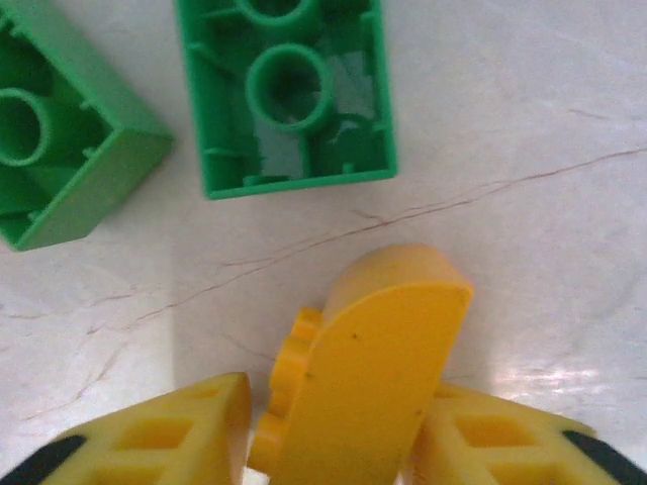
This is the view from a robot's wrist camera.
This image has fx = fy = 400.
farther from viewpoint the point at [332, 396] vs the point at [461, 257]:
the point at [461, 257]
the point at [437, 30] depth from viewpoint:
7.7 centimeters
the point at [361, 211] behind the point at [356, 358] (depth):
2.5 centimeters
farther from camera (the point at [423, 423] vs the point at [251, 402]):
the point at [251, 402]
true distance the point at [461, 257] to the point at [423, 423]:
3.5 centimeters
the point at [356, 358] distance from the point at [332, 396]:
0.8 centimeters
